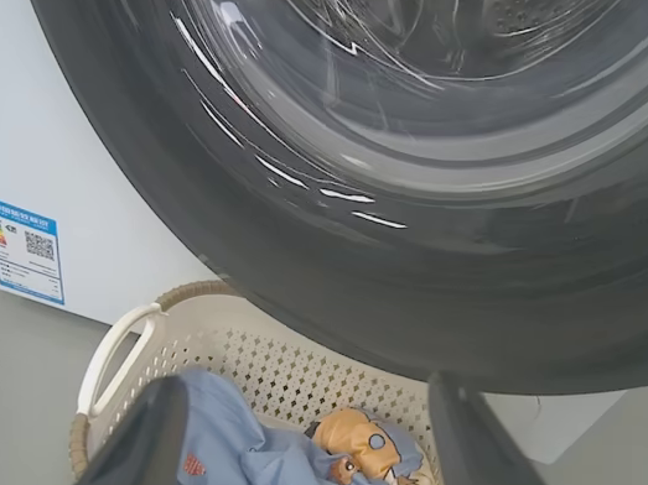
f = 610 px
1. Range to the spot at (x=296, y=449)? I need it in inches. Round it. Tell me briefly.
Around 18 inches.
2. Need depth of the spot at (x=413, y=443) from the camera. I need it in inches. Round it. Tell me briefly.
Roughly 19 inches from the viewpoint.
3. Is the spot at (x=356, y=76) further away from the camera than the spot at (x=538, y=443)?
nope
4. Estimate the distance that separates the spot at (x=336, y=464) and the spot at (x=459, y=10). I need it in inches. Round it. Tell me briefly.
13 inches
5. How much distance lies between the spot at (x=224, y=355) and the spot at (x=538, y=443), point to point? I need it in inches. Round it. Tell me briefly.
roughly 12 inches
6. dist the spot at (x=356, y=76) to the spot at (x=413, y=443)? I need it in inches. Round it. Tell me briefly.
roughly 11 inches
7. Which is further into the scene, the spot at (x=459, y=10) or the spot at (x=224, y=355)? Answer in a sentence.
That's the spot at (x=224, y=355).
